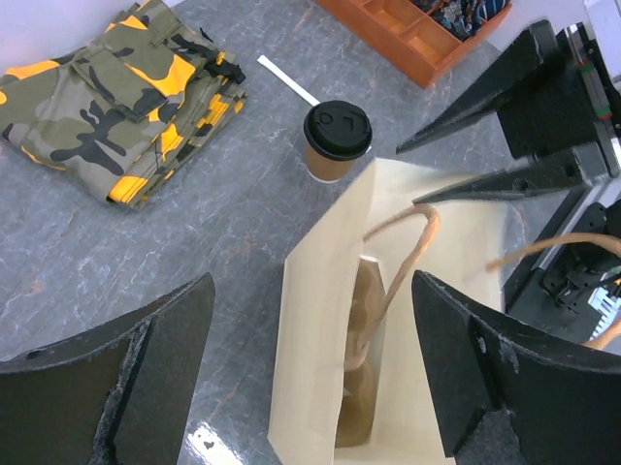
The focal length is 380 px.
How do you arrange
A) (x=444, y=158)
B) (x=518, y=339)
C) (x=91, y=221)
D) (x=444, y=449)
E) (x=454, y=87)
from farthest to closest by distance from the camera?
(x=454, y=87)
(x=444, y=158)
(x=91, y=221)
(x=444, y=449)
(x=518, y=339)

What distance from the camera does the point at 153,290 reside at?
1.553ft

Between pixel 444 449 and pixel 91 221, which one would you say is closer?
pixel 444 449

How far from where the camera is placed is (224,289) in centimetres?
48.8

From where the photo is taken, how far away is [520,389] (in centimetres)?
7.0

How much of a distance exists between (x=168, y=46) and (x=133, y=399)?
1.939 ft

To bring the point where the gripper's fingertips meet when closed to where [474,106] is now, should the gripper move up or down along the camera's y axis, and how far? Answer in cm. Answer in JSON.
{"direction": "up", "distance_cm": 9.8}

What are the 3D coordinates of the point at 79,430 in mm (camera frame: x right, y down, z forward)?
(-42, 35, 67)

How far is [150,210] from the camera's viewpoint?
509 millimetres

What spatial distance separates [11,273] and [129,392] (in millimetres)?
494

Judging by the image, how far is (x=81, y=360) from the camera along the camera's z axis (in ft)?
0.22

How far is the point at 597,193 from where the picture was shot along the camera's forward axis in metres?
0.64

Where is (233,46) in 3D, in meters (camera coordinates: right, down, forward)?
(-0.138, -0.314, 0.631)

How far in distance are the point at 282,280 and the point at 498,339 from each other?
0.43 m

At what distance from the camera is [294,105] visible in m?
0.61

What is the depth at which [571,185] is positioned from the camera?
19.6 cm

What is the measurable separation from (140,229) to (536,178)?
45.6cm

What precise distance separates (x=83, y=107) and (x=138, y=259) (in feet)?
0.73

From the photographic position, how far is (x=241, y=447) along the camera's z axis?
16.85 inches

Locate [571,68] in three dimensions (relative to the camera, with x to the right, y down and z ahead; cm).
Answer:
(13.1, -8.5, 19.3)

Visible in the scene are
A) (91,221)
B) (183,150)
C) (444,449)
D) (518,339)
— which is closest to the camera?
(518,339)

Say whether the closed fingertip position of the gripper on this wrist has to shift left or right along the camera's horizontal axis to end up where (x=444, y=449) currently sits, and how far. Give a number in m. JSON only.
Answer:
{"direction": "right", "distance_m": 0.040}

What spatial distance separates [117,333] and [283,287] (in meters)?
0.39

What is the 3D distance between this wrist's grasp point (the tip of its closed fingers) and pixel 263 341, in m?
0.35

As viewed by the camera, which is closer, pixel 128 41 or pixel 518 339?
pixel 518 339

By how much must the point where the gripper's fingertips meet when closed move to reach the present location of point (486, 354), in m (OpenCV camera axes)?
(0.040, 0.009, -0.064)

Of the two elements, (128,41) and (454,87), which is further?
(454,87)
